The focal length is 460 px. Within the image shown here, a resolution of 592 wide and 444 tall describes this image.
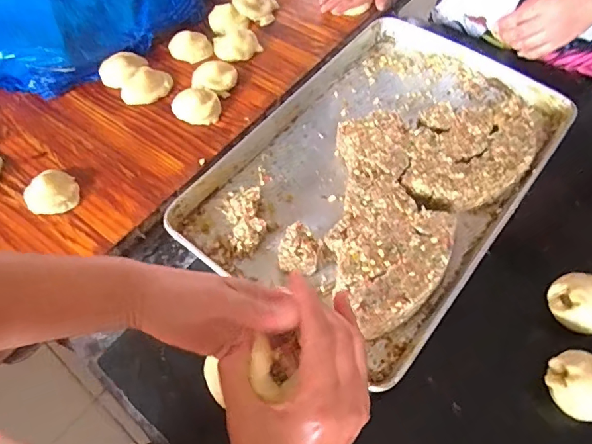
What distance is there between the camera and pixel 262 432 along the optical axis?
0.27 m

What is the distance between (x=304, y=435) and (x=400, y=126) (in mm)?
584

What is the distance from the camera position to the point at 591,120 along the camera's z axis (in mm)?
871

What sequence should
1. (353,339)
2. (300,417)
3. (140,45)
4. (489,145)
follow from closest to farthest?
(300,417)
(353,339)
(489,145)
(140,45)

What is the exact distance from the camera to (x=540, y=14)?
2.211ft

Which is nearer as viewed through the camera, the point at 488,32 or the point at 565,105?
the point at 565,105

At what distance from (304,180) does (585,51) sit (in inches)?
23.33

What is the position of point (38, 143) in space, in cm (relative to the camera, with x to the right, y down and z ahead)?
(-44.0, -13.5, 78.3)

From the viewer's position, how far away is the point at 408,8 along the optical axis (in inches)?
40.08

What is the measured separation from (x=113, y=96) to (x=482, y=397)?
0.78m

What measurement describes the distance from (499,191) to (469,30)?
416mm

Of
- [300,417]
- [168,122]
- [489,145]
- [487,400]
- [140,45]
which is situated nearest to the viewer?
[300,417]

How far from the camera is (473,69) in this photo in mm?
847

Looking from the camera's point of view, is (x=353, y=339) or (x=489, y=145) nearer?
(x=353, y=339)

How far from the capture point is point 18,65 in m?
0.82

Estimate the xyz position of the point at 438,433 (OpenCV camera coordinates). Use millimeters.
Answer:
(183, 273, 587)

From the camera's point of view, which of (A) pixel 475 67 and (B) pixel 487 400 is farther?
(A) pixel 475 67

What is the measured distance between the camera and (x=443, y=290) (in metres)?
0.64

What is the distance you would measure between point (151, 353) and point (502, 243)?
55.7 centimetres

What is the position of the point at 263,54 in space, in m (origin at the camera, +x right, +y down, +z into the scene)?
(-0.064, -0.329, 0.892)

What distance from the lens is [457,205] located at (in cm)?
68.7

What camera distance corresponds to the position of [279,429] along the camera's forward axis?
26.3cm
